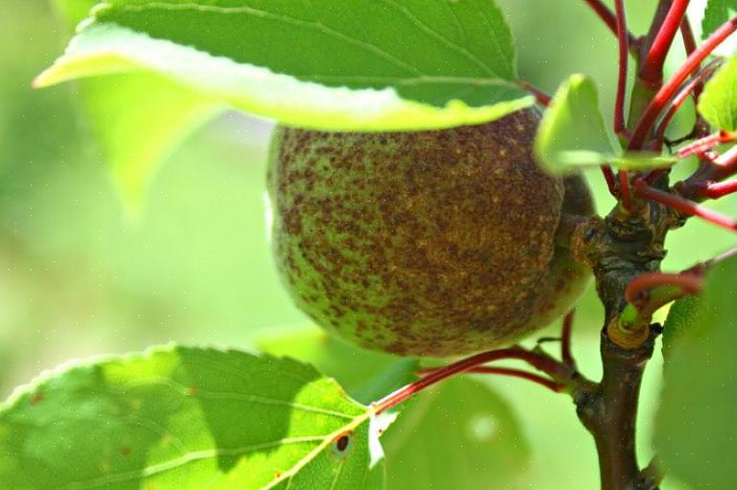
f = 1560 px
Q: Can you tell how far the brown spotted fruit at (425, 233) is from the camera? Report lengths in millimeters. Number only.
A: 209
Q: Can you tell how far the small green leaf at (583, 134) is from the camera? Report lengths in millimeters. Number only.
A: 177
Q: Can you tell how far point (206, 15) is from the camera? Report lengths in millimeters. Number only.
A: 187
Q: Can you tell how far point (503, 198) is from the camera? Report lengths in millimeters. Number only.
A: 211
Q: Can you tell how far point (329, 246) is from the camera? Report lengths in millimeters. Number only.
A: 213
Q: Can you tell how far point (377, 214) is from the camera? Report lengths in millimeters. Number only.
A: 210
